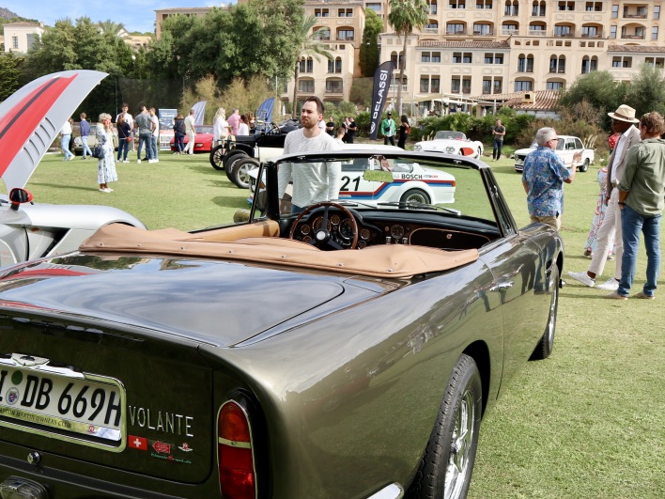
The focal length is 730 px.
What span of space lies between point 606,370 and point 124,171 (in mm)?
17227

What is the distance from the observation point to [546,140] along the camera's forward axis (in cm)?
798

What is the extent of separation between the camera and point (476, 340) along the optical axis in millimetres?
2888

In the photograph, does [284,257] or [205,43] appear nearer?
[284,257]

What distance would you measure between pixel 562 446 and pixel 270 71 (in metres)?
60.8

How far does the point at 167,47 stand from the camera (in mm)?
64882

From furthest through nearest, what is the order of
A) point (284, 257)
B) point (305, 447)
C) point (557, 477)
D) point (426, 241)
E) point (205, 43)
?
1. point (205, 43)
2. point (426, 241)
3. point (557, 477)
4. point (284, 257)
5. point (305, 447)

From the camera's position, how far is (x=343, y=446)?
6.40 ft

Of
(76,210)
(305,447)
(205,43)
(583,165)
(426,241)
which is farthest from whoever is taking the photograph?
(205,43)

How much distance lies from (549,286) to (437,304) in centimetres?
219

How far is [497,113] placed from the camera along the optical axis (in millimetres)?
60215

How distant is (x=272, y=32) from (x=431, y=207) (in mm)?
60554

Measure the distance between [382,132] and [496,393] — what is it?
28.1 m

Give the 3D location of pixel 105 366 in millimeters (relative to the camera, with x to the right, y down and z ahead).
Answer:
(-618, 319, 1949)

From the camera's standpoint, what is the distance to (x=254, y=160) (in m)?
17.7

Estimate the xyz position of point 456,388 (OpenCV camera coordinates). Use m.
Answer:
(0.44, 0.50, 2.63)

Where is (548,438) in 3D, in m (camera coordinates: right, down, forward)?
(1.11, 0.98, 3.78)

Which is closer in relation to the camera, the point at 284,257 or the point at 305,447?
the point at 305,447

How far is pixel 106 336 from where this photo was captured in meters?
1.93

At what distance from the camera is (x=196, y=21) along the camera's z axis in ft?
211

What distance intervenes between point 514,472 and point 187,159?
22694 millimetres

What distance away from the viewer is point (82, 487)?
77.7 inches

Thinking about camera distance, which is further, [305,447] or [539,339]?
[539,339]
